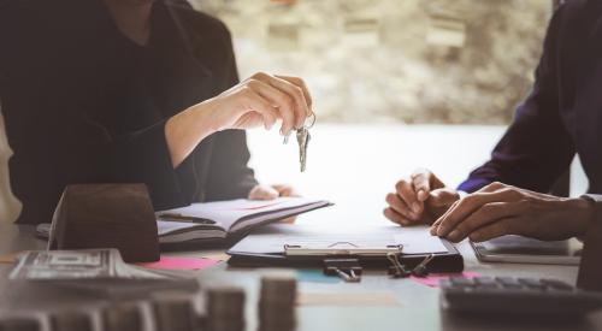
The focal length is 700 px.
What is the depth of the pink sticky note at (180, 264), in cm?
97.0
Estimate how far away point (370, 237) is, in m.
0.940
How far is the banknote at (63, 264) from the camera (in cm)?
74.9
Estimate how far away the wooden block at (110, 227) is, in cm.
96.8
